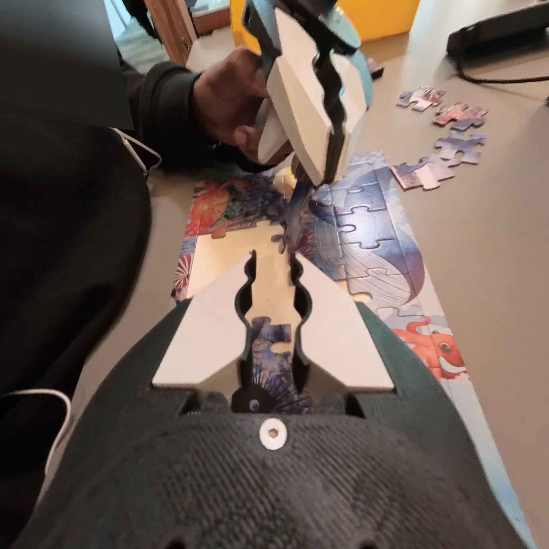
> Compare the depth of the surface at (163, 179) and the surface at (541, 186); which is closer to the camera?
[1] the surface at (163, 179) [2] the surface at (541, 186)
2
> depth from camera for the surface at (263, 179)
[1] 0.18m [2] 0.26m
2
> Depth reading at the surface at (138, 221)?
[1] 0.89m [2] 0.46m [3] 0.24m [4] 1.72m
3
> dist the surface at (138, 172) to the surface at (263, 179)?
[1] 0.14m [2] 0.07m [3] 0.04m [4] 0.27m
1
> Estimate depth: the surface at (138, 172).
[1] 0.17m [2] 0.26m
2
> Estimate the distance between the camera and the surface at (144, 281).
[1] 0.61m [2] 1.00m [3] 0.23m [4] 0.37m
3
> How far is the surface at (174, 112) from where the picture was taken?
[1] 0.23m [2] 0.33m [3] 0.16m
1
